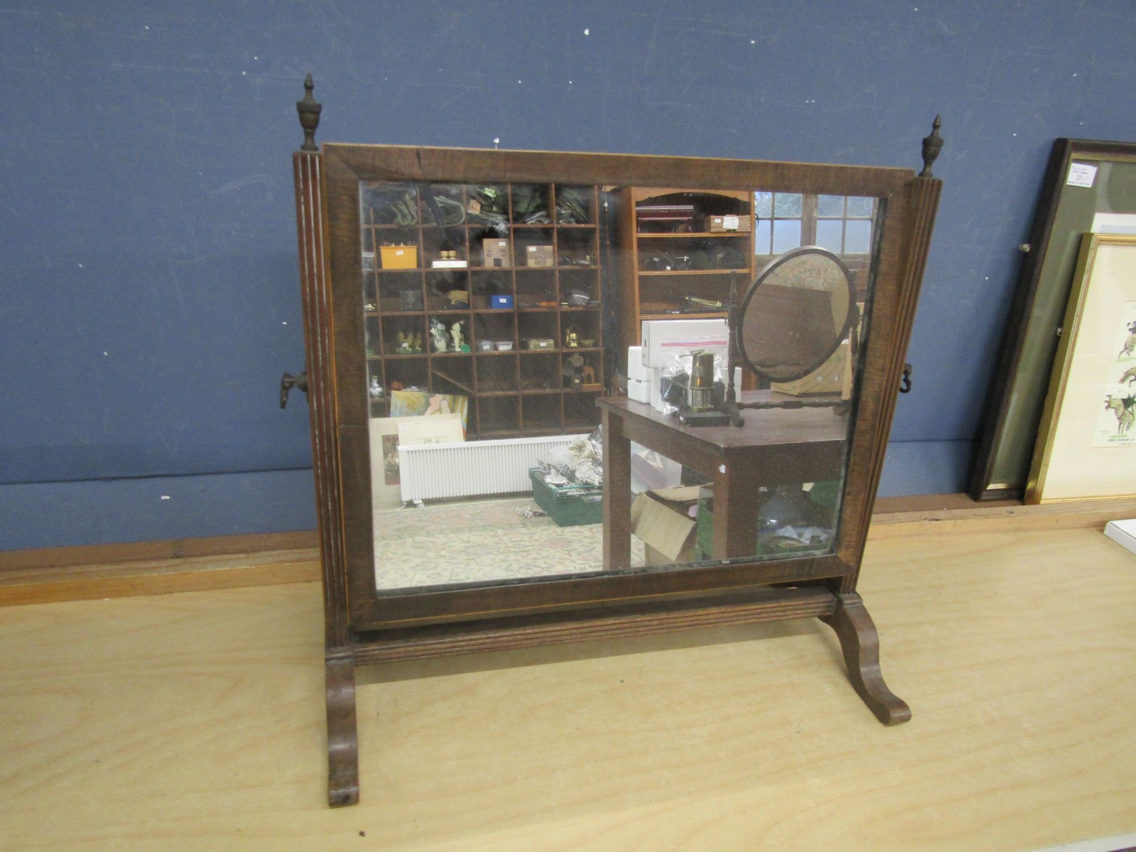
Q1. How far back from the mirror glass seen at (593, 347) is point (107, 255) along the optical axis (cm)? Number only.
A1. 14.3

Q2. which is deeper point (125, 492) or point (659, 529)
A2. point (125, 492)

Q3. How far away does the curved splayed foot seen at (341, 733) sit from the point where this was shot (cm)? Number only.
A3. 64.9

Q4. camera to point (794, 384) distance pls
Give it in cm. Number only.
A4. 71.9

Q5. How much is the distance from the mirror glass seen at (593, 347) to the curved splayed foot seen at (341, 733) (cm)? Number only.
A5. 36.8

